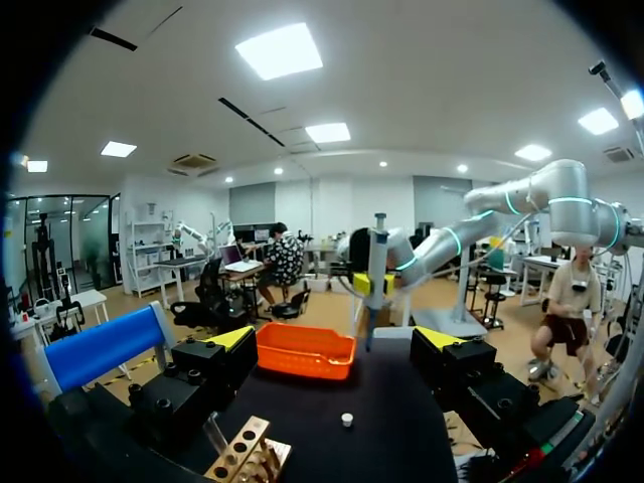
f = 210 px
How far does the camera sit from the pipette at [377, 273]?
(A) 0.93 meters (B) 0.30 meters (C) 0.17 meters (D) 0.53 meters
B

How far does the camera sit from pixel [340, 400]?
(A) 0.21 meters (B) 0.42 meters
B

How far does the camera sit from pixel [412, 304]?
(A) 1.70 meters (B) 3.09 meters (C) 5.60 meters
B

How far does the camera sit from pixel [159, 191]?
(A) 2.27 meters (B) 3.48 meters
B

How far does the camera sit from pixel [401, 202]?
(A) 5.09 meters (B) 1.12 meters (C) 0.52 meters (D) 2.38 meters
A

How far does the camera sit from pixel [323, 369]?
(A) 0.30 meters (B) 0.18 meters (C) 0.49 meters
C

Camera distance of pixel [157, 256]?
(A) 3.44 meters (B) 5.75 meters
A

